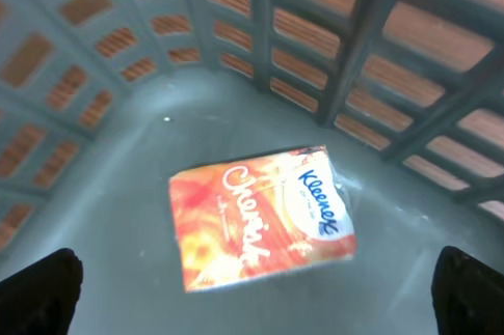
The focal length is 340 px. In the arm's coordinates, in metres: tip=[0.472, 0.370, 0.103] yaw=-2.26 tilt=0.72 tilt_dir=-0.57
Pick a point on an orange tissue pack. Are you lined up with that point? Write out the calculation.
Orange tissue pack: at (262, 222)
Where the gripper would land if it went straight down: (256, 258)
Gap right in the image ≈ 0.003 m
Gap up in the image ≈ 0.015 m
Image right, in the arm's axes = (cos(yaw), sin(yaw)) = (cos(-2.26), sin(-2.26)) = (-0.636, -0.772)
Image up, in the arm's axes = (-sin(yaw), cos(yaw)) = (0.772, -0.636)
Move = gap right × image right + gap up × image up = 0.003 × (-0.636, -0.772) + 0.015 × (0.772, -0.636) = (0.010, -0.012) m
Goal = tip + move = (0.472, 0.370) + (0.010, -0.012) = (0.482, 0.358) m
Distance to move = √(0.010² + (-0.012)²) = 0.016 m
Lined up (within 0.02 m)? 0.016 < 0.02, so yes
